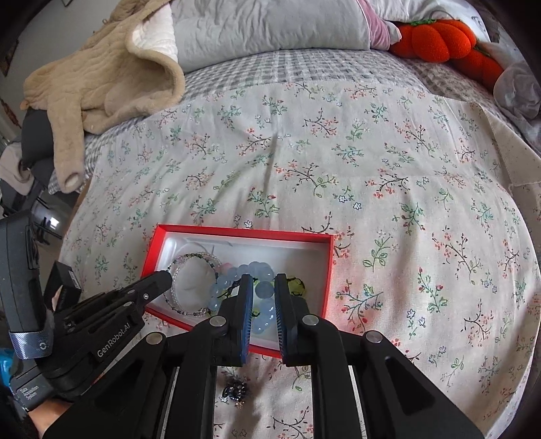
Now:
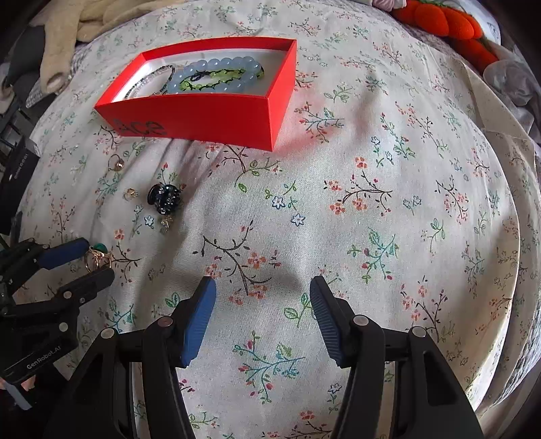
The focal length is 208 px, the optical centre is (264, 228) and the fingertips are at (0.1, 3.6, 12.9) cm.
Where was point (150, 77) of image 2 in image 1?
[182, 261]
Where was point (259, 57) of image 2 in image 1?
[297, 254]
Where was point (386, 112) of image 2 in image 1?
[423, 261]
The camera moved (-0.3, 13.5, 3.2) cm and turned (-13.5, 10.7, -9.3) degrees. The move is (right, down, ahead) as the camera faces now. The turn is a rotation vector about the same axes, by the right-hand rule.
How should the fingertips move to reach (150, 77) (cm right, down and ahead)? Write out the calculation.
Match in image 1: (182, 261)
Lens distortion: too large to triangulate
Depth by eye ≈ 15.5 cm
Right of the camera ≈ -12.2 cm
Down from the camera ≈ -16.2 cm
From the fingertips = (right, down, depth) - fingertips = (-12.2, -16.2, 15.5) - (0.1, 3.6, 12.9) = (-12.3, -19.8, 2.6) cm
Between the fingers? no
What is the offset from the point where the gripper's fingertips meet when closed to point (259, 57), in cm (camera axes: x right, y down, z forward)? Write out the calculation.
Match in image 1: (297, 254)
Lens distortion: too large to triangulate
Depth by eye ≈ 13.5 cm
Right of the camera ≈ -0.5 cm
Down from the camera ≈ -14.8 cm
From the fingertips = (right, down, depth) - fingertips = (-0.5, -14.8, 13.5) - (0.1, 3.6, 12.9) = (-0.6, -18.4, 0.6) cm
Between the fingers? no
